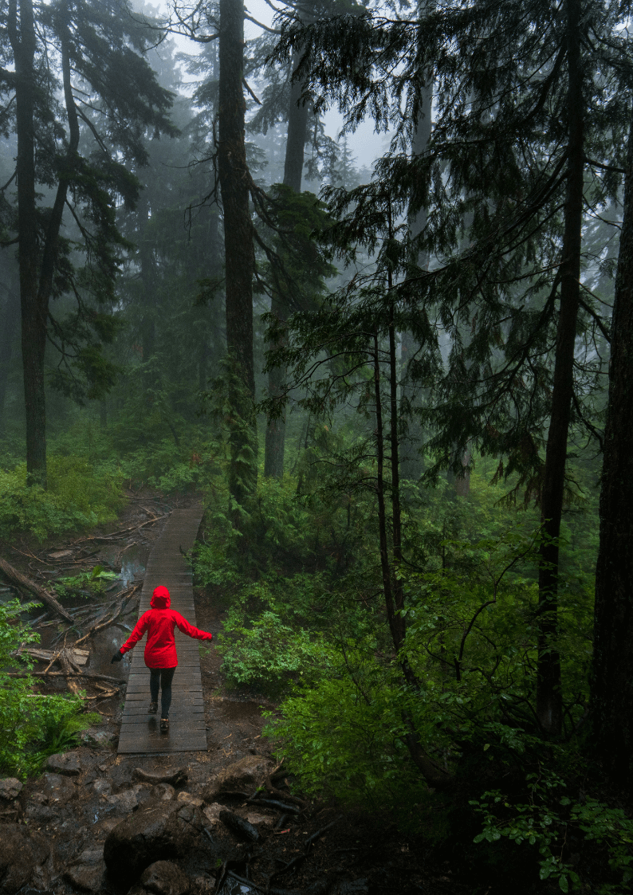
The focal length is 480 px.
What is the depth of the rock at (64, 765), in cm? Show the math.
Opposite edges: (44, 763), (80, 763)
Real span ≈ 35.7 cm
Span in the image = 80 - 44 = 36 px
Distance = focal length * real span / span in the image = 480 * 35.7 / 36 = 476.0 cm
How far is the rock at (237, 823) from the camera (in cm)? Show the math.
Opposite edges: (219, 813), (259, 838)
Real span ≈ 38.7 cm
Span in the image = sqrt((259 - 219)^2 + (838 - 813)^2) = 47 px
Distance = focal length * real span / span in the image = 480 * 38.7 / 47 = 395.2 cm
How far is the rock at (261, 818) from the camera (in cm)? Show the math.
Opposite edges: (246, 816), (275, 821)
Real span ≈ 25.6 cm
Span in the image = sqrt((275 - 246)^2 + (821 - 816)^2) = 29 px
Distance = focal length * real span / span in the image = 480 * 25.6 / 29 = 423.7 cm
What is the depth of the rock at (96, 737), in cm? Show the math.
Opposite edges: (81, 732), (115, 740)
Real span ≈ 40.8 cm
Span in the image = sqrt((115 - 81)^2 + (740 - 732)^2) = 35 px
Distance = focal length * real span / span in the image = 480 * 40.8 / 35 = 559.5 cm
